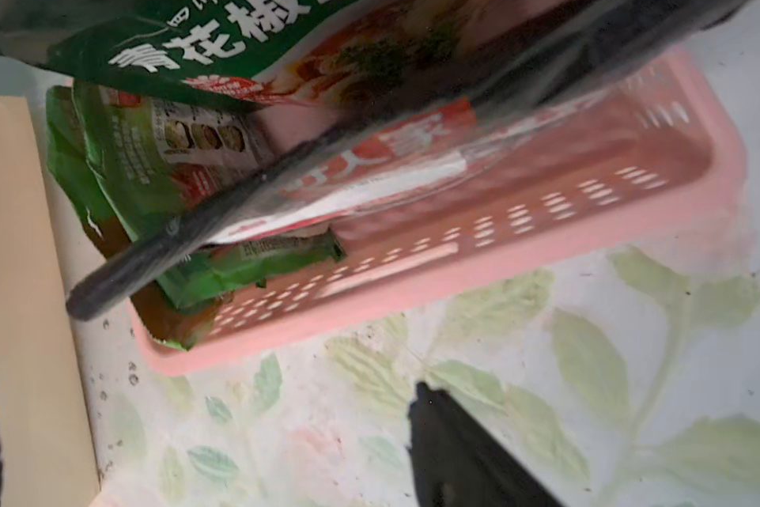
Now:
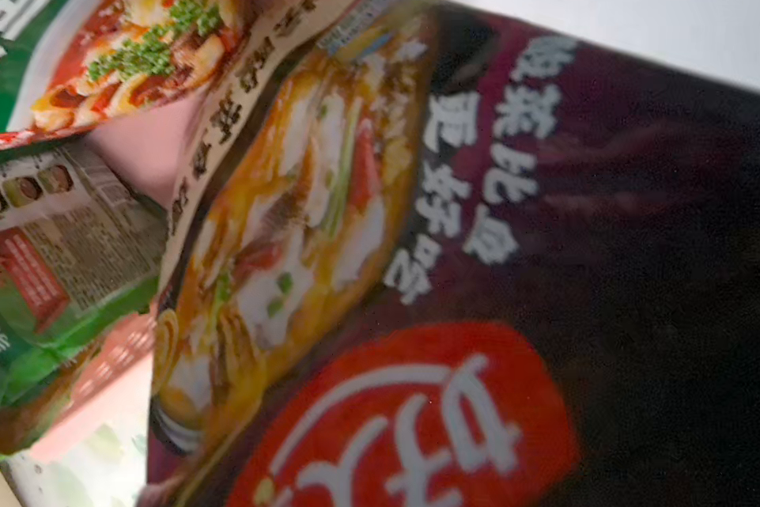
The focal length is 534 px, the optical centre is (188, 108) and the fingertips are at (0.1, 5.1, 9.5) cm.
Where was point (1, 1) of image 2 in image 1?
out of view
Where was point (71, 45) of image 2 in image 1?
[349, 26]
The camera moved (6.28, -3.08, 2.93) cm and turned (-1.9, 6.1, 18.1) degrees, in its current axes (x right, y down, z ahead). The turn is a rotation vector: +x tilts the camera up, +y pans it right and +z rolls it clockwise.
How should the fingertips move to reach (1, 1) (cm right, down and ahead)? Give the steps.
Match in image 1: out of view, so can't triangulate
Depth by eye ≈ 14.3 cm
Right of the camera ≈ -5.0 cm
Down from the camera ≈ -2.7 cm
Offset = (right, down, depth) − fingertips = (-5.0, -2.7, 14.3) − (0.1, 5.1, 9.5) = (-5.1, -7.8, 4.8) cm
Is that point where the fingertips would close? no
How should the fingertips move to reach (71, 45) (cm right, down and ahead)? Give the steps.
Match in image 1: (349, 26)
Lens distortion: small
With the camera's turn undone = (349, 26) rotated by (1.9, -6.1, -18.1) degrees = (255, -26)
Shift in x = 255 − 71 = 184 px
Pixels from centre = 255 − 188 = 67 px
Depth = (focal length × move right − pixels from centre × move ahead) ÷ shift = (534 × 6.28 − 67 × 2.93) ÷ 184 = (3353.52 − 196.31) ÷ 184 = 3157.21 ÷ 184 = 17.2 cm
Right of the camera = (x − centre x) × depth ÷ focal length = (71 − 188) × 17.2 ÷ 534 = -3.8 cm
Down from the camera = (y − centre y) × depth ÷ focal length = (45 − 108) × 17.2 ÷ 534 = -2.0 cm
Offset = (right, down, depth) − fingertips = (-3.8, -2.0, 17.2) − (0.1, 5.1, 9.5) = (-3.9, -7.1, 7.7) cm
Is that point where the fingertips would close? no
